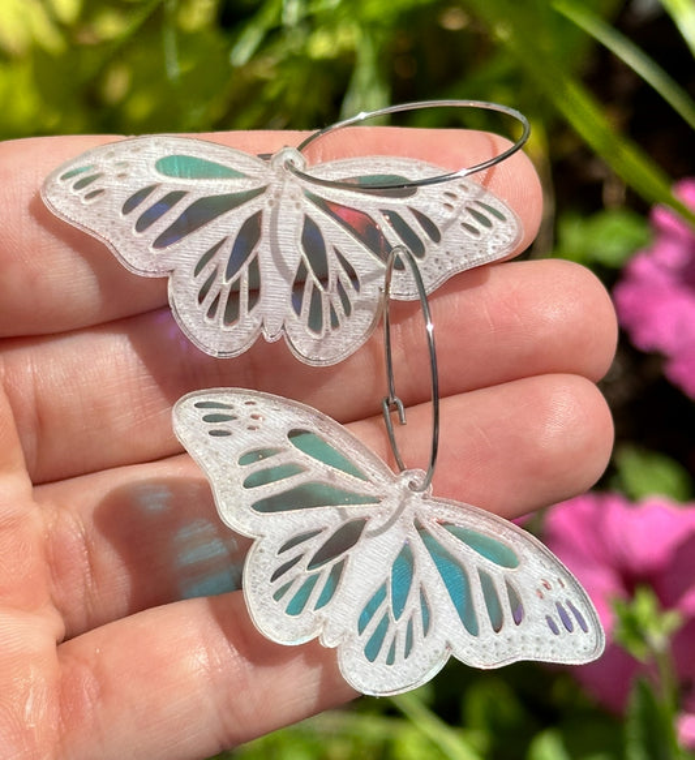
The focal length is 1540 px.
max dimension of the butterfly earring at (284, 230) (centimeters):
6
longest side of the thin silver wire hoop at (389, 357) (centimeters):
3
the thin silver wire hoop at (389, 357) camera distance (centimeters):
18
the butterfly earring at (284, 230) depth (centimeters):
18
